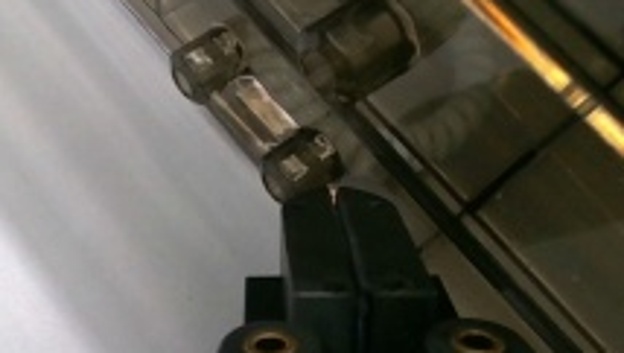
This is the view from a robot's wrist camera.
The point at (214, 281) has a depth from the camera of 5 in.
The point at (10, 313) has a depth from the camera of 4 in.
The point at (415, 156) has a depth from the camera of 4 in.
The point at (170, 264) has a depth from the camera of 5 in.
